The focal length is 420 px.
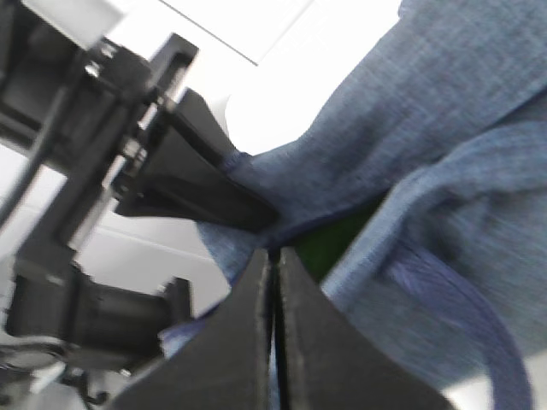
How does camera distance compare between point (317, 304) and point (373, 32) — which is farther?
point (373, 32)

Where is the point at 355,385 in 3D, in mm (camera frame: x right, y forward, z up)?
(11, 60, -28)

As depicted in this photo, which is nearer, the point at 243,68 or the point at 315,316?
the point at 315,316

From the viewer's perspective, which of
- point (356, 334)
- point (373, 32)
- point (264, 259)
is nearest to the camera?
point (356, 334)

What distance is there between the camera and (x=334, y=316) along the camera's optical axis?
0.082 meters

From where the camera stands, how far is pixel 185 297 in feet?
1.697

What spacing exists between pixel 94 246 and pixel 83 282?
0.488 m

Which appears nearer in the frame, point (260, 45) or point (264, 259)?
point (264, 259)

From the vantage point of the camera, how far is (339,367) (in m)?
0.065

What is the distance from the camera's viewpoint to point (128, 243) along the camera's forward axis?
36.14 inches

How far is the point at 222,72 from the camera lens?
2.222ft

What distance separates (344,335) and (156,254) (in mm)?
945

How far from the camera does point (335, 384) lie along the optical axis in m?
0.060

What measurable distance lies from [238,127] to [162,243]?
17.21 inches

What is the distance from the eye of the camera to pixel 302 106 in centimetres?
51.3

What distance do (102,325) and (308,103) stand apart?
1.110 ft

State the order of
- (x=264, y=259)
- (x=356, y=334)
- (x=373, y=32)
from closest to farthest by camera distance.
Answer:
(x=356, y=334)
(x=264, y=259)
(x=373, y=32)

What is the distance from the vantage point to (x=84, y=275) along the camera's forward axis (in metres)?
0.468

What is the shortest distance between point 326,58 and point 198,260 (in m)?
0.656

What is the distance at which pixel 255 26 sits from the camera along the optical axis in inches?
24.93

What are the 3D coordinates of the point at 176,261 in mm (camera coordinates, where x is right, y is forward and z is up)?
(-236, 1003, -173)

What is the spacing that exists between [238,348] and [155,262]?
3.180 ft

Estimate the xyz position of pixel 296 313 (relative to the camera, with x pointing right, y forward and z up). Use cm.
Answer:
(0.4, 8.3, -2.5)
